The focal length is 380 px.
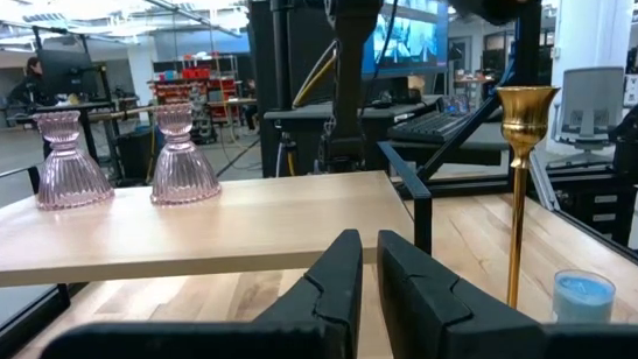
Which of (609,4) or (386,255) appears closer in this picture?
(386,255)

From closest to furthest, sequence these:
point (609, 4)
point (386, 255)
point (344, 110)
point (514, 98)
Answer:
point (386, 255) → point (514, 98) → point (344, 110) → point (609, 4)

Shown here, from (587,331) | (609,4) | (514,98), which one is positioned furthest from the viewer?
(609,4)

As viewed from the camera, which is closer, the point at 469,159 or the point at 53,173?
the point at 53,173

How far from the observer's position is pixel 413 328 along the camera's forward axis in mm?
72

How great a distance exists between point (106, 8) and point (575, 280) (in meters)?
4.875

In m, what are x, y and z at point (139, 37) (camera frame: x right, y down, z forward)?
(-1.982, -1.567, 4.235)

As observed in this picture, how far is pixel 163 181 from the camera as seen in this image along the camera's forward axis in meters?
0.376

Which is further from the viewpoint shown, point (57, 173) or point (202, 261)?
point (57, 173)

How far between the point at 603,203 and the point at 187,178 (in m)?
1.060

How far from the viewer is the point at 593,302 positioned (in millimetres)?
355

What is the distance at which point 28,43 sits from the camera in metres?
4.174

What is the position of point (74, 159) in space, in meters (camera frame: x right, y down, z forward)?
(-0.250, -0.021, 0.394)

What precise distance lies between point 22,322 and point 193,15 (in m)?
4.349

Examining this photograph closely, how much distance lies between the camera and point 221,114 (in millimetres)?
4472

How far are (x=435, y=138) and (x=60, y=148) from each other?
0.735 meters

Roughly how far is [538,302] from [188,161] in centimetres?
44.3

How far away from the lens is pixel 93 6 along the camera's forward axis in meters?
4.062

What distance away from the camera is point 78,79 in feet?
12.292

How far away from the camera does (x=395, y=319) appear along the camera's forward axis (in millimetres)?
84

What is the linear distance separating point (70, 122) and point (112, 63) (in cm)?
455.4

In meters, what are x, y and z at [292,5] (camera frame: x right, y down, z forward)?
(-0.087, -0.572, 1.240)

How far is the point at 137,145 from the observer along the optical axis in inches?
141.09
